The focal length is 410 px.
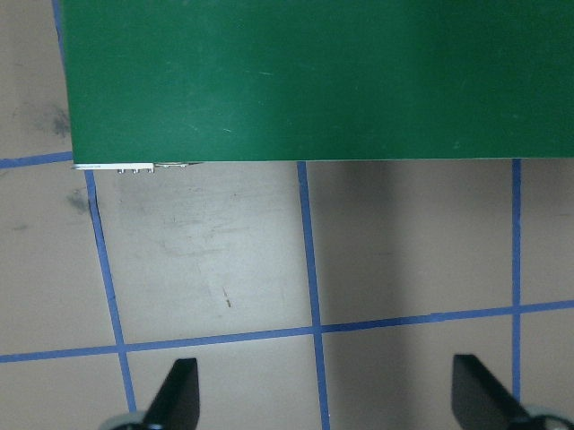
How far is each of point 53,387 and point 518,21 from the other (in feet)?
2.158

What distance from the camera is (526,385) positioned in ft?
1.703

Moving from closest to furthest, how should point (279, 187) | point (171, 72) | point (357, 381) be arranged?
point (171, 72)
point (279, 187)
point (357, 381)

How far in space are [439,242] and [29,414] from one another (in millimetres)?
554

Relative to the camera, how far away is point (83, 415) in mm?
524

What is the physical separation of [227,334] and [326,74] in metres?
0.321

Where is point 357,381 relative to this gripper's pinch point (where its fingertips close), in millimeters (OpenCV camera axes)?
(71, 150, 357)

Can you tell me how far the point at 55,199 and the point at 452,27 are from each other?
457mm

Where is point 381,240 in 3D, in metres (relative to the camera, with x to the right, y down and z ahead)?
(0.106, 0.031, 0.486)

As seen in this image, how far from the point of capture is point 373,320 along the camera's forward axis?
503 mm

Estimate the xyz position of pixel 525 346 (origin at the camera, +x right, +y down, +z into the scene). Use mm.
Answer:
(289, 163, 510)

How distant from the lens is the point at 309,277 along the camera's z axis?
0.493m

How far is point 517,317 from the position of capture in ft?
1.651

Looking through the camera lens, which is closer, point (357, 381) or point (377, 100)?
point (377, 100)

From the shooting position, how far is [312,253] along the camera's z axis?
1.601ft

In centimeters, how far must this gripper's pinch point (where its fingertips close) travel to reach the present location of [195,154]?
27.9

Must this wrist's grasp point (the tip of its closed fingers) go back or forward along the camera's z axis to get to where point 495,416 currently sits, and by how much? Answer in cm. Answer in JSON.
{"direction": "back", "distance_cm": 4.6}

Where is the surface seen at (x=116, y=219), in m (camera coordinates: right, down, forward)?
(-0.202, 0.006, 0.480)

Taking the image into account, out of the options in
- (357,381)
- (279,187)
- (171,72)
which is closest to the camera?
(171,72)

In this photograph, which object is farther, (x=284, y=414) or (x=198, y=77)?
(x=284, y=414)

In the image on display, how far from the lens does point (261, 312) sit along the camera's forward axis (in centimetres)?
50.1

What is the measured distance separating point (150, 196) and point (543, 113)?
16.39 inches

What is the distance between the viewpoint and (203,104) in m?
0.387

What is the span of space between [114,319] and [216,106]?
293 mm

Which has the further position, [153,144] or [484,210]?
[484,210]

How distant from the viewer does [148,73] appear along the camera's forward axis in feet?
1.257

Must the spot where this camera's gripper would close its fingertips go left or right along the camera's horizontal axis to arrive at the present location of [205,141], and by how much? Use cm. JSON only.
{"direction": "left", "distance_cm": 9.2}
